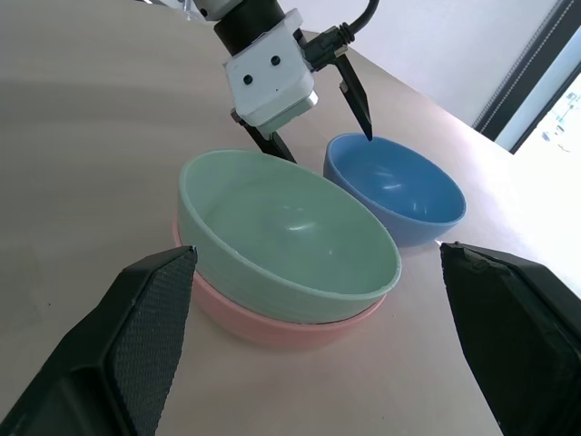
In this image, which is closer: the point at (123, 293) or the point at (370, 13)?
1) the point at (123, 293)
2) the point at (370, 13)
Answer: 1
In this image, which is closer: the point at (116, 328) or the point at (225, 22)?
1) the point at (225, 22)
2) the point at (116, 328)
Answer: 2
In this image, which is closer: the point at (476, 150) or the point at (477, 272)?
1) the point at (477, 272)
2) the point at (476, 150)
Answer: 1
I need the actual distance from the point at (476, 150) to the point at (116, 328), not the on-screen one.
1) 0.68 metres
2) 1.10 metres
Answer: 1
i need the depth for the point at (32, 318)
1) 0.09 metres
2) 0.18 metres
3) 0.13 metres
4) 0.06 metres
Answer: 2
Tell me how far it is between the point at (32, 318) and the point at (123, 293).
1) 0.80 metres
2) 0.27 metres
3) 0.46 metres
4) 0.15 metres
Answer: 4
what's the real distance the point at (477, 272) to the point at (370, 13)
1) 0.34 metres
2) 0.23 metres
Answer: 2
